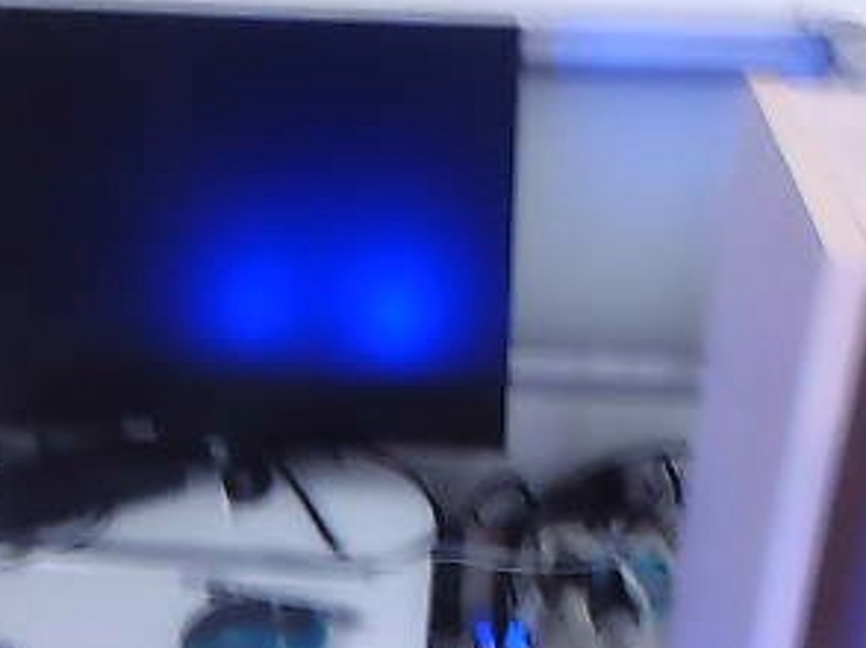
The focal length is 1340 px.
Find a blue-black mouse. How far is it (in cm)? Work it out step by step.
Position in the image: (237, 631)
Opposite edges: (184, 636), (328, 636)
Size in the image = 328 - 184 = 144 px
Physical size ≈ 9.5 cm
Depth = focal length * physical size / size in the image = 1340 * 9.5 / 144 = 88.4 cm
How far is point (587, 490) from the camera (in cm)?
109.0
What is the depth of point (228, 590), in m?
0.956
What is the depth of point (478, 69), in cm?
84.8
